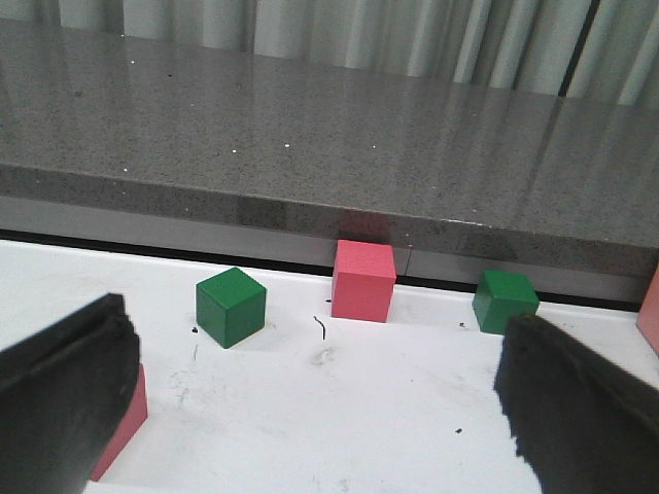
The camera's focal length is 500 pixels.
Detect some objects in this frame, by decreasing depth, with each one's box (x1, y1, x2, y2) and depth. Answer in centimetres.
green block: [473, 270, 540, 334]; 51.9 cm
red block: [332, 240, 396, 322]; 50.1 cm
green block: [197, 268, 267, 348]; 45.5 cm
red block: [90, 364, 147, 482]; 38.4 cm

